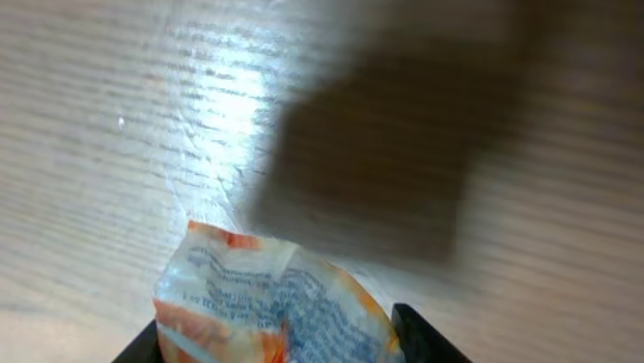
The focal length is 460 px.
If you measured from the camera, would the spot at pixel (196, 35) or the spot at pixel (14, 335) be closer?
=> the spot at pixel (196, 35)
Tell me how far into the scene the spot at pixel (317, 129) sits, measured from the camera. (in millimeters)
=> 112 mm
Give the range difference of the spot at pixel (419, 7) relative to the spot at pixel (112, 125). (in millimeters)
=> -29 mm
